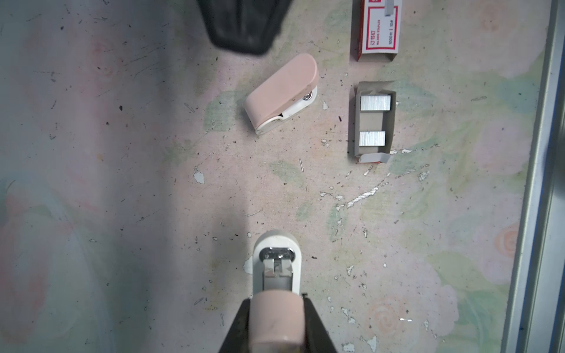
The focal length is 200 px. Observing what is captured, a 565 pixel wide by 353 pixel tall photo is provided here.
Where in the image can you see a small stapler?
(276, 265)

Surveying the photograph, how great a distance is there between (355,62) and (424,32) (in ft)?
0.201

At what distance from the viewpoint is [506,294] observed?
18.9 cm

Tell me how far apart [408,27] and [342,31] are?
0.057 meters

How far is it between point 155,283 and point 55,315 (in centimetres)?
12.9

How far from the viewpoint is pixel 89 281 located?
217 millimetres

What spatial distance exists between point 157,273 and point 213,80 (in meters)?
0.192

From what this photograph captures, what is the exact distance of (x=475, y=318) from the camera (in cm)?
19.3

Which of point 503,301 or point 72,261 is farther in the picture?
point 72,261

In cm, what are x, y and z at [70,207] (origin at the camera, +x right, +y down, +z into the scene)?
(-21.8, 1.4, 21.1)

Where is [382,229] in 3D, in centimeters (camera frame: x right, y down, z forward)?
(10.3, 3.4, 19.1)

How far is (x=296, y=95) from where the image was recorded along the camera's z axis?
0.489ft

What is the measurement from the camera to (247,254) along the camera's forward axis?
0.202 metres

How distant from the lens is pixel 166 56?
19.0 cm

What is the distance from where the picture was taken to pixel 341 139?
0.186 m

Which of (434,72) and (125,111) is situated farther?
(125,111)

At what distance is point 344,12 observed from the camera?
176 mm

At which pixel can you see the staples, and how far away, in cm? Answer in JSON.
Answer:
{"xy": [376, 102], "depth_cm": 17.5}
